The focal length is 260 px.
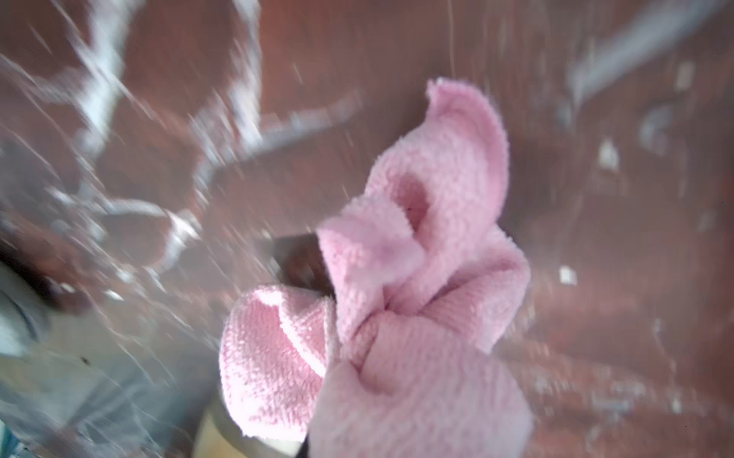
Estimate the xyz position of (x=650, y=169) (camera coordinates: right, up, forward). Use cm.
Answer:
(8.6, 1.5, 7.6)

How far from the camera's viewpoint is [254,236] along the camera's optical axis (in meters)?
0.128

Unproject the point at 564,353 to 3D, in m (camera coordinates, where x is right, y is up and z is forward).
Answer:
(0.083, -0.049, 0.106)

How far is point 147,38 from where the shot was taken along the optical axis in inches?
4.13

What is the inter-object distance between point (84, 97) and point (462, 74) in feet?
0.569

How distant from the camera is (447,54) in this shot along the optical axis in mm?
80

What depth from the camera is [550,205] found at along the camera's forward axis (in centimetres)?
8.7

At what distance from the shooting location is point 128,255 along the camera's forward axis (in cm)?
16.2

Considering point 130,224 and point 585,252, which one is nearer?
point 585,252

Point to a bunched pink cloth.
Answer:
(418, 300)

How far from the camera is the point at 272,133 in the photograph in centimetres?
10.5

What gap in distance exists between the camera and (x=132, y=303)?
7.11 inches

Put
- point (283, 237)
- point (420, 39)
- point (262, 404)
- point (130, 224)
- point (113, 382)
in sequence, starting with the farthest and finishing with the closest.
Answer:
point (113, 382) → point (130, 224) → point (283, 237) → point (262, 404) → point (420, 39)

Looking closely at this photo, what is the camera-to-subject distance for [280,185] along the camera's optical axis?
0.113 metres

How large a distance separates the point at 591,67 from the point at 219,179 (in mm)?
142

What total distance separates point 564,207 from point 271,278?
0.423 feet

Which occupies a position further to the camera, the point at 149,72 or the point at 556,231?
the point at 149,72

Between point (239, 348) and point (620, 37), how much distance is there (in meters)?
0.155
